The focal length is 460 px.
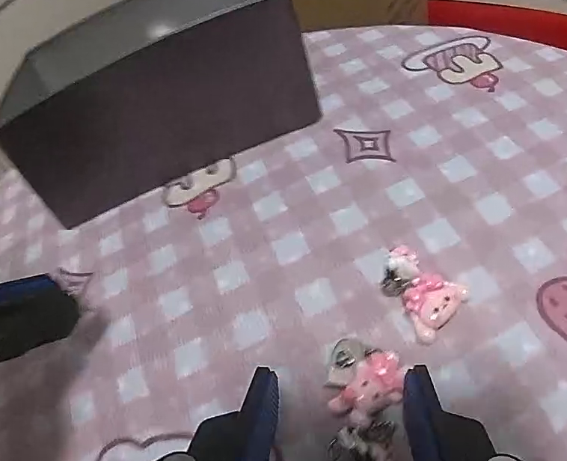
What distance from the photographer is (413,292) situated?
0.138m

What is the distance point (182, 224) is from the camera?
0.641ft

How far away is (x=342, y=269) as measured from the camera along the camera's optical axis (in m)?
0.159

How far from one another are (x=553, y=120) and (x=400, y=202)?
0.279ft

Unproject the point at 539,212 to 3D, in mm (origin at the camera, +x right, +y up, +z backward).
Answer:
(93, 8, -150)

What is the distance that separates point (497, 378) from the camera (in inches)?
4.70

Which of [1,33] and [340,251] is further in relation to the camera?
[1,33]

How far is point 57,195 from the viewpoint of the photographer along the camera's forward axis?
0.203 metres

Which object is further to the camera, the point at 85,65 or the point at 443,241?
the point at 85,65

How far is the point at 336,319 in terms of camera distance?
14.7cm

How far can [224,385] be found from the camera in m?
0.143

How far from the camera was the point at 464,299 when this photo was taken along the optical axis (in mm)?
137

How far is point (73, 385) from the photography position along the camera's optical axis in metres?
0.159

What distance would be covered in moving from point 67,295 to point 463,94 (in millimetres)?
190

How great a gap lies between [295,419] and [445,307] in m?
0.057

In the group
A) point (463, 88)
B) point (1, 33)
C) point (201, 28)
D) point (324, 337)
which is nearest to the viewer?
point (324, 337)

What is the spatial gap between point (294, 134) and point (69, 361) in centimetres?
14.1

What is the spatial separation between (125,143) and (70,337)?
0.282 feet

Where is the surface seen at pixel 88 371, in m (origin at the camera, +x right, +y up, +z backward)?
(-0.077, -0.052, -0.162)

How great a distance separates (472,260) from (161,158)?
140 mm

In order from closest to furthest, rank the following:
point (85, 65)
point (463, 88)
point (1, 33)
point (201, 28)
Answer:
1. point (201, 28)
2. point (463, 88)
3. point (85, 65)
4. point (1, 33)

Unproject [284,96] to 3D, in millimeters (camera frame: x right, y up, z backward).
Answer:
(0, 60, -201)

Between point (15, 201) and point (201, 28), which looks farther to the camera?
point (15, 201)
